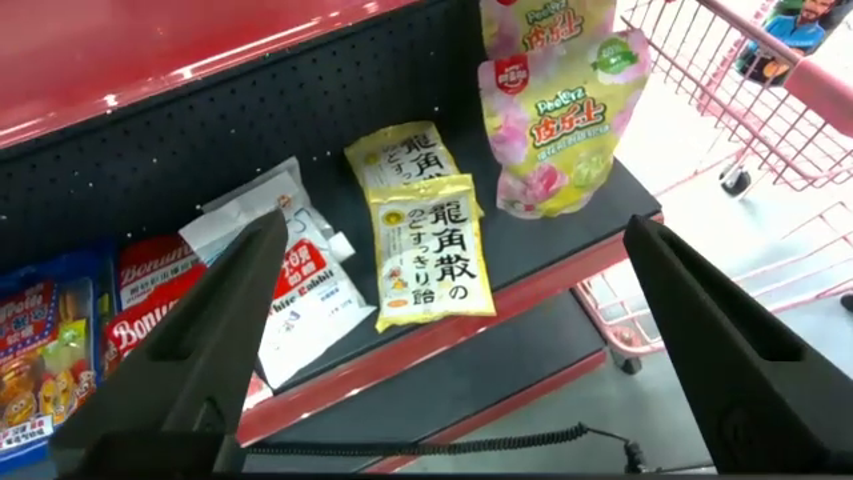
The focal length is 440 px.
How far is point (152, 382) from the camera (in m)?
0.073
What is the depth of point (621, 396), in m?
0.902
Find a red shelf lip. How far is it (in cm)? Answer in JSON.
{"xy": [96, 54], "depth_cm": 12.8}
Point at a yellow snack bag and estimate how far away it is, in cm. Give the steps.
Pixel: (431, 264)
Edge pixels: (376, 259), (480, 244)
Apparent span = sqrt((480 - 376)^2 + (259 - 244)^2) = 105 px
Actual span: about 12.2 cm
Distance from the camera = focal length * actual span / apparent span = 440 * 12.2 / 105 = 51.1 cm
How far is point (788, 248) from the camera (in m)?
1.030
